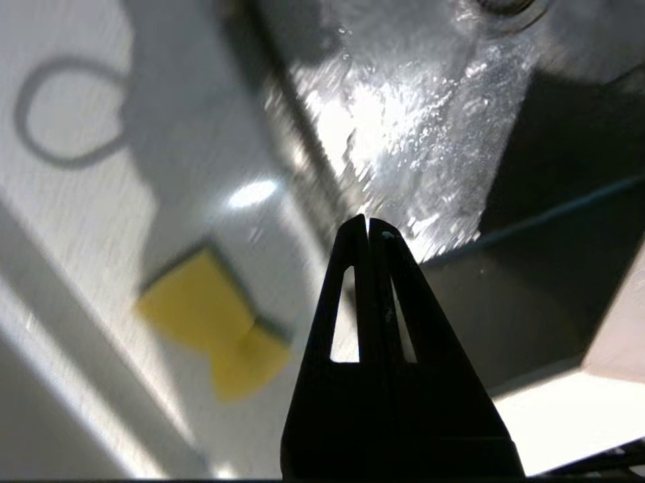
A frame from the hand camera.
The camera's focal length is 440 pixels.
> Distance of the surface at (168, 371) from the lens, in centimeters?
30.9 centimeters
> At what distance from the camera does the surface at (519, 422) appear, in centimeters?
34.2 centimeters
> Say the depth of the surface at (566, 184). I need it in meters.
0.504 meters
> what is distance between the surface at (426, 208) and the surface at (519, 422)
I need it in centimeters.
25.2 centimeters
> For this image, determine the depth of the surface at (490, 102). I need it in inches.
19.1 inches
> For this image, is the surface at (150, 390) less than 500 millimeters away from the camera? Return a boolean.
true
